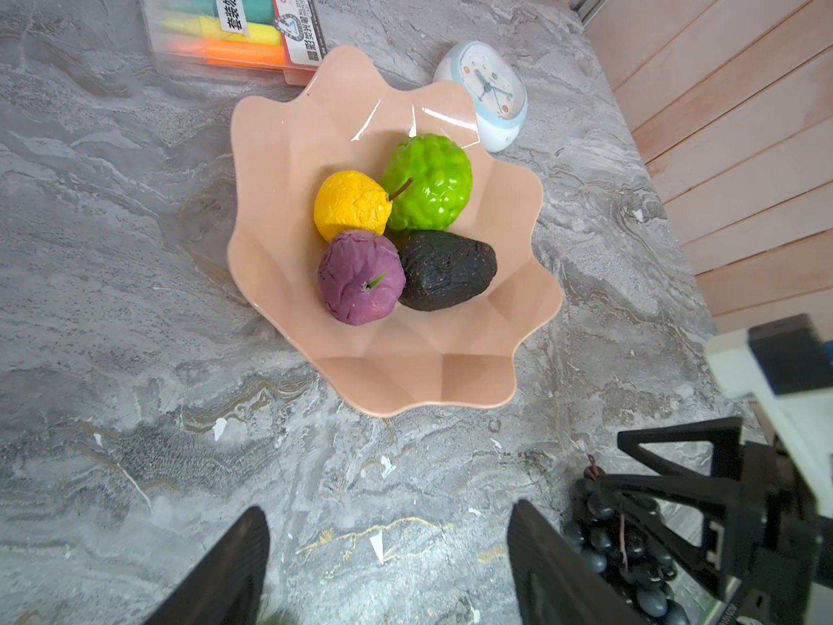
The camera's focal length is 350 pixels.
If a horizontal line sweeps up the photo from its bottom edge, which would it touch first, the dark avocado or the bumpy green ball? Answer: the dark avocado
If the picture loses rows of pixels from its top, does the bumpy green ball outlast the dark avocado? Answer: no
